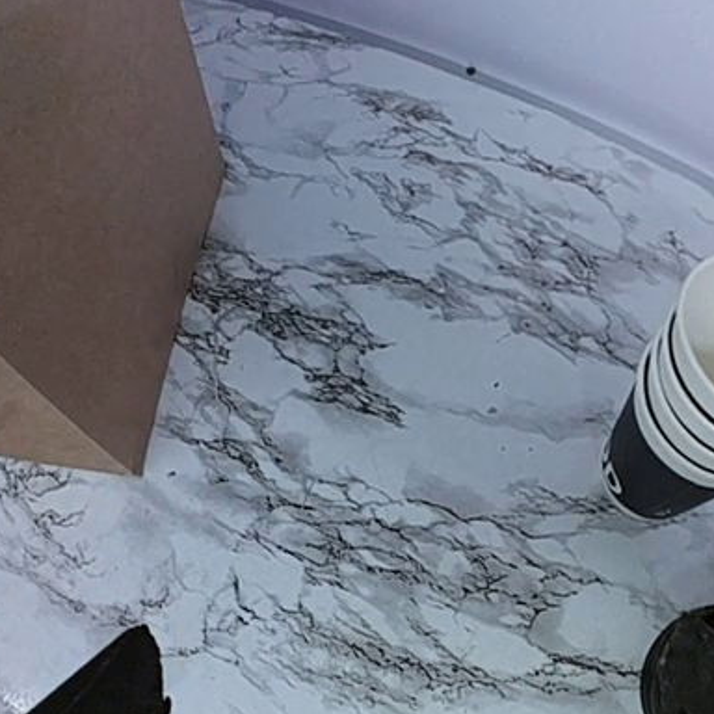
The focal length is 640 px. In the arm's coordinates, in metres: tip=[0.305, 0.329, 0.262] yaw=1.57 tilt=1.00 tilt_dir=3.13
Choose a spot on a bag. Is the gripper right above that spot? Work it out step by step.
Bag: pixel (26, 168)
Spot straight below the gripper: (404, 690)
Gap right in the image ≈ -0.154 m
Gap up in the image ≈ 0.177 m
Image right, in the arm's axes = (cos(yaw), sin(yaw)) = (cos(1.57), sin(1.57)) = (0.001, 1.000)
Image up, in the arm's axes = (-sin(yaw), cos(yaw)) = (-1.000, 0.001)
Move = gap right × image right + gap up × image up = -0.154 × (0.001, 1.000) + 0.177 × (-1.000, 0.001) = (-0.177, -0.154) m
New position = tip + move = (0.305, 0.329) + (-0.177, -0.154) = (0.128, 0.175) m
Length of the move = √((-0.177)² + (-0.154)²) = 0.235 m
Lined up (within 0.02 m)? 0.235 ≥ 0.02, so no
